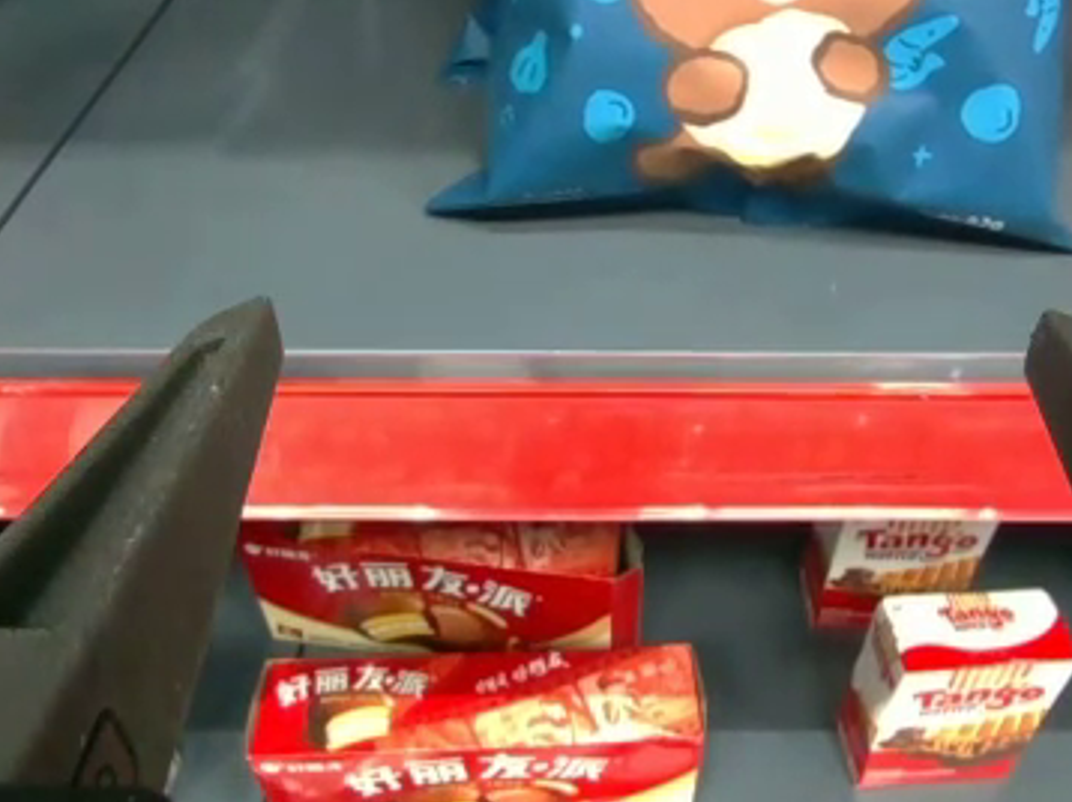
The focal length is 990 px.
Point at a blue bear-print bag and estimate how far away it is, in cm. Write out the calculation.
Pixel: (771, 10)
Opposite edges: (483, 38), (1061, 38)
Size in the image = 1061 − 483 = 578 px
Real size ≈ 17.3 cm
Distance from the camera = focal length × real size ÷ size in the image = 990 × 17.3 ÷ 578 = 29.6 cm
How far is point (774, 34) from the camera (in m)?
0.273
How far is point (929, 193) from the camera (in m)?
0.289
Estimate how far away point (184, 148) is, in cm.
36.5
